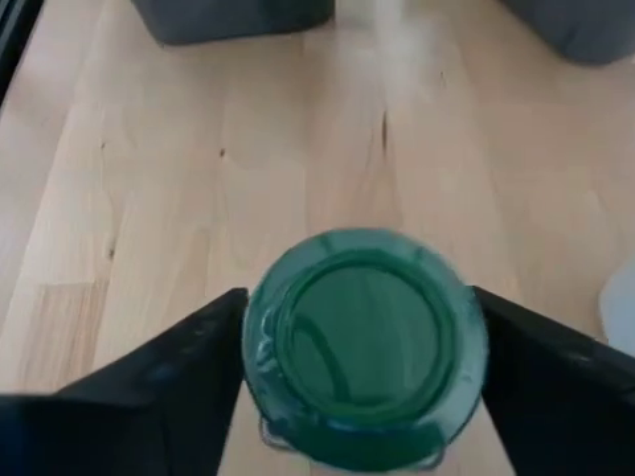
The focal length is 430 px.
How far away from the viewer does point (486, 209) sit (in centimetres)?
20.8

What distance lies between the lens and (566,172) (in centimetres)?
21.5

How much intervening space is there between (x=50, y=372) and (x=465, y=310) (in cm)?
18.2

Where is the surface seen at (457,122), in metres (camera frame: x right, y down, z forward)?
(0.075, -0.062, 0.233)

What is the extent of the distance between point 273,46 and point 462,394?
24.9 cm

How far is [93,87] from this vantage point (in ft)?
0.851

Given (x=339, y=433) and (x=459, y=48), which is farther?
(x=459, y=48)

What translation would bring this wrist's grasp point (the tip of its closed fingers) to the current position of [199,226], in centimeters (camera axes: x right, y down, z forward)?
(-6.7, -2.4, 10.2)

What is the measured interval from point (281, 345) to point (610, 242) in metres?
0.187

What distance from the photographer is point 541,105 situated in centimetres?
23.6

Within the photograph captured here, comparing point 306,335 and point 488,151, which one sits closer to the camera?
point 306,335

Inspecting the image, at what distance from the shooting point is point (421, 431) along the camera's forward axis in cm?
6.9

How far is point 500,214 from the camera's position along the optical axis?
0.676 ft

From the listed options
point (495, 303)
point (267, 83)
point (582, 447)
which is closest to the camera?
point (582, 447)

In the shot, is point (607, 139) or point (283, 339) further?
point (607, 139)

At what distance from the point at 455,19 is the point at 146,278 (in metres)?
0.239

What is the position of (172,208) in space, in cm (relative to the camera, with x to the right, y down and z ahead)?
(-7.4, -1.5, 21.7)

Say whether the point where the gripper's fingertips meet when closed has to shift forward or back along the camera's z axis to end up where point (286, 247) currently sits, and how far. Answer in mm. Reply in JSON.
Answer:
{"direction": "forward", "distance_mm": 94}

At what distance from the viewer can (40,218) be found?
8.59 inches

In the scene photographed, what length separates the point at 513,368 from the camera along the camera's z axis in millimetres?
81

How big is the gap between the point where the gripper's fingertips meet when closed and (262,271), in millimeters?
96

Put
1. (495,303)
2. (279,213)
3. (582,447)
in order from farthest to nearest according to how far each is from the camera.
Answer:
(279,213)
(495,303)
(582,447)

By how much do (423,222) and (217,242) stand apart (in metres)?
0.099

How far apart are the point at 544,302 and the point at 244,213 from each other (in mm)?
142

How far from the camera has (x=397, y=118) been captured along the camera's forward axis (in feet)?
0.774

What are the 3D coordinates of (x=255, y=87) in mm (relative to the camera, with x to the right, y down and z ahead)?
(-36, -88, 252)

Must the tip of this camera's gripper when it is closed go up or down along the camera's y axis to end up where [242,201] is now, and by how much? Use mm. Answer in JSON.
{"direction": "up", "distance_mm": 37}
